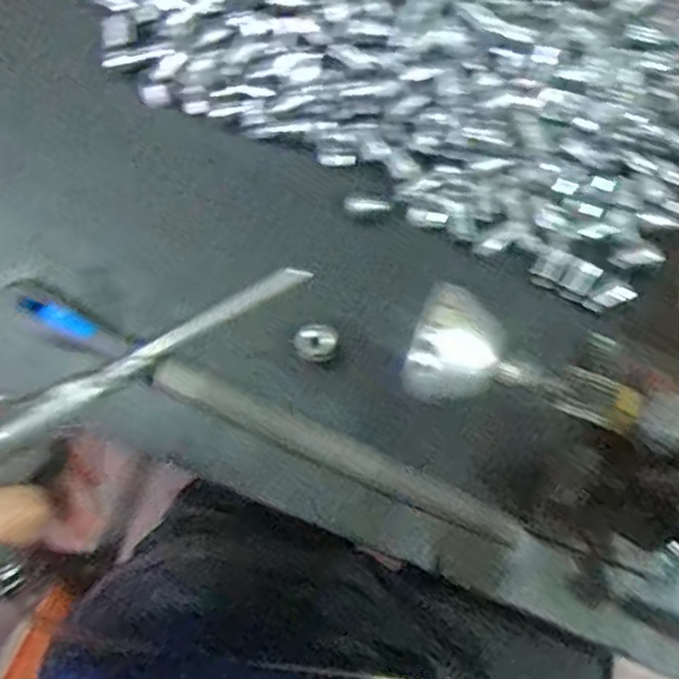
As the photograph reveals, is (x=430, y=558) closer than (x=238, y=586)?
Yes

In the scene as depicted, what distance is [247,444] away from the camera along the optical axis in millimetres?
488

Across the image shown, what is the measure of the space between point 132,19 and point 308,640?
0.482 metres

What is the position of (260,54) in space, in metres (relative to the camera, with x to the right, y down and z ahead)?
(-0.056, -0.201, 0.528)

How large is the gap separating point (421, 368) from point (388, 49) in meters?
0.286

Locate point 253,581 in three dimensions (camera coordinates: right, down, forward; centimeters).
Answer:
(-6.5, 18.2, 56.1)

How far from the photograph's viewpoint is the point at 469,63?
1.661 feet

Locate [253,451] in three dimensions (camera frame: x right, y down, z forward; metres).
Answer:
(-0.057, 0.074, 0.490)

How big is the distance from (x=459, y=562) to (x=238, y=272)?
31.4 cm

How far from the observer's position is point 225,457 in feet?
1.614

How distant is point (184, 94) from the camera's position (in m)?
0.530

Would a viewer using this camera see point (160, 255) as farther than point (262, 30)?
Yes

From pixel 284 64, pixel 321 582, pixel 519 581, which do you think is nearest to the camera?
pixel 519 581

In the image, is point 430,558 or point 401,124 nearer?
point 430,558

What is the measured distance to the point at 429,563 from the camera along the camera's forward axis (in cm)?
46.3

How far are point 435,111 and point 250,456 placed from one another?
266 mm

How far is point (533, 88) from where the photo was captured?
1.658 ft

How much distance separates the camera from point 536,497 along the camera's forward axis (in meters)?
0.458

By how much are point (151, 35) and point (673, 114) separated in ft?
1.271

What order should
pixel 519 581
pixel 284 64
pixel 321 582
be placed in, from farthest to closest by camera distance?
pixel 321 582 > pixel 284 64 > pixel 519 581

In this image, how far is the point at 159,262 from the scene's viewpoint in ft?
2.061

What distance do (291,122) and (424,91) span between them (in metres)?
0.098

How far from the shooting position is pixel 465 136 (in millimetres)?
507
